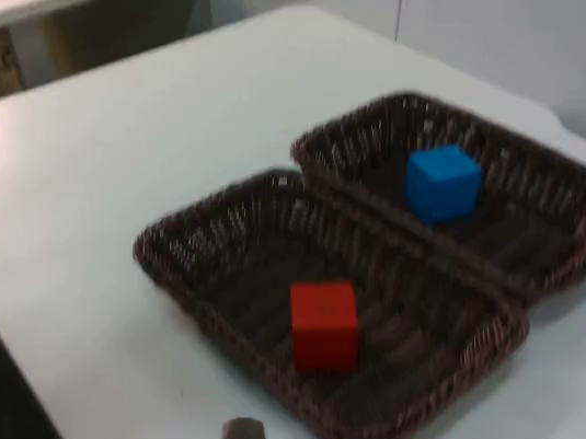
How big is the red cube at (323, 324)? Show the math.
Actual size ≈ 6.7 cm
Opposite edges: (323, 283), (325, 369)
Apparent size = √((325 − 323)² + (369 − 283)²) = 86 px
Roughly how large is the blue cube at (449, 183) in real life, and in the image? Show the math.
Actual size ≈ 7.0 cm
Opposite edges: (406, 190), (481, 178)
Apparent size = √((481 − 406)² + (190 − 178)²) = 76 px
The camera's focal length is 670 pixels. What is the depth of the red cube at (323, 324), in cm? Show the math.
Distance = focal length × actual size ÷ apparent size = 670 × 6.7 ÷ 86 = 52.2 cm
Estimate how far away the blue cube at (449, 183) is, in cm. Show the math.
Distance = focal length × actual size ÷ apparent size = 670 × 7.0 ÷ 76 = 61.7 cm
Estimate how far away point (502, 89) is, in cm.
87.2
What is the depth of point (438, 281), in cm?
53.3
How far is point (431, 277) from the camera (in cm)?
53.8
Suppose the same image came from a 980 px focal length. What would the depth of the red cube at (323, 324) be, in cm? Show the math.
Distance = focal length × actual size ÷ apparent size = 980 × 6.7 ÷ 86 = 76.3 cm
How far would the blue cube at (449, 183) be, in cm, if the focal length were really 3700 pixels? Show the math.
Distance = focal length × actual size ÷ apparent size = 3700 × 7.0 ÷ 76 = 340.8 cm
